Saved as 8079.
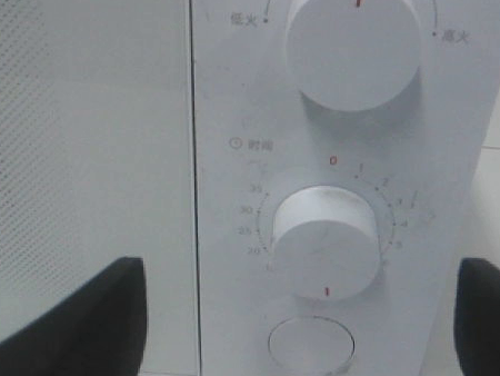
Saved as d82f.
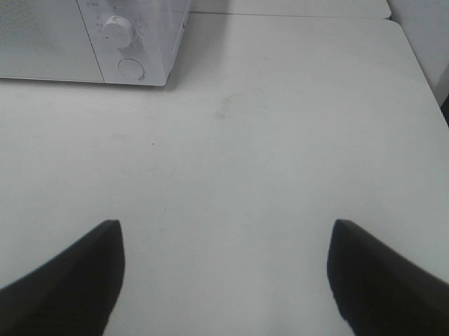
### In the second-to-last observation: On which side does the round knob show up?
Right

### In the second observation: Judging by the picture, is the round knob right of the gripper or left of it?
Left

